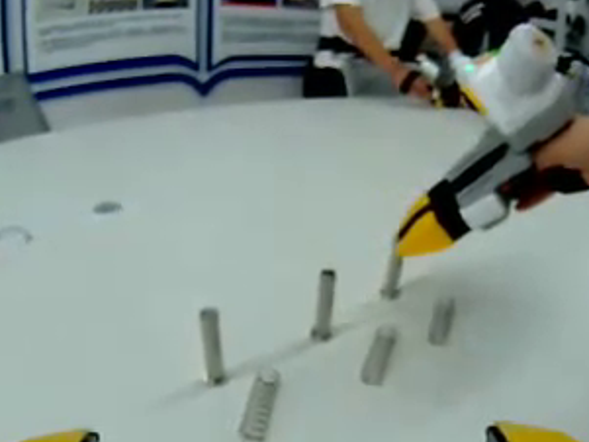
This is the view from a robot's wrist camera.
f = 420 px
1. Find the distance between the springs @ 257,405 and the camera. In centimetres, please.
Around 24.5 cm.
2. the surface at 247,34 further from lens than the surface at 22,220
Yes.
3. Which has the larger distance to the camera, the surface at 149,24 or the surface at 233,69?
Farther: the surface at 233,69
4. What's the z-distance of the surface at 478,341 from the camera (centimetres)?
It's roughly 30.9 cm from the lens.
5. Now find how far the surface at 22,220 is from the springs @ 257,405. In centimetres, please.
Somewhere around 42.1 cm.
